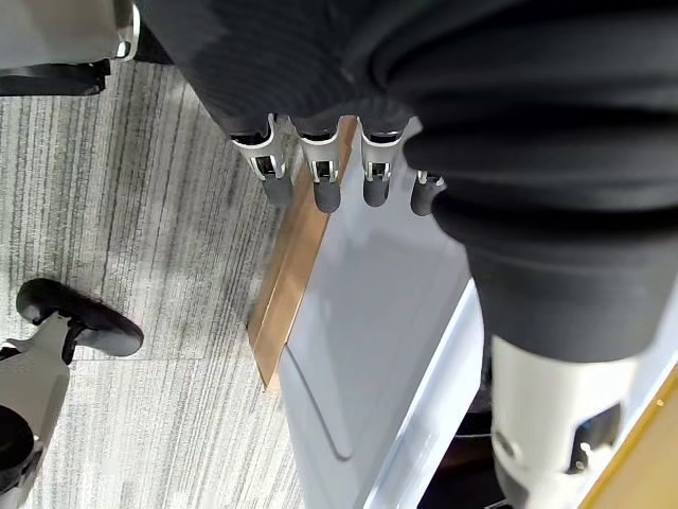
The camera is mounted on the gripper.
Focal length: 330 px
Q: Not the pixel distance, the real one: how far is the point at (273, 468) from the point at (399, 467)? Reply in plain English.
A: It comes to 675 mm.
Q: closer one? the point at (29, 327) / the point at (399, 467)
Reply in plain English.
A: The point at (399, 467) is closest.
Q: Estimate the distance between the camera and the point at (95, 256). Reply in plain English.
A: Estimated at 451 mm.
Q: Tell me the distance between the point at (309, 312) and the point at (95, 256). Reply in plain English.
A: Looks like 310 mm.
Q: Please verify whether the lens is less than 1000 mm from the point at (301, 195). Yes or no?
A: Yes.
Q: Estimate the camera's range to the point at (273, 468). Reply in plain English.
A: The point at (273, 468) sits about 765 mm away.
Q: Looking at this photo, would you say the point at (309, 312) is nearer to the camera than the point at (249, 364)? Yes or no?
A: Yes.
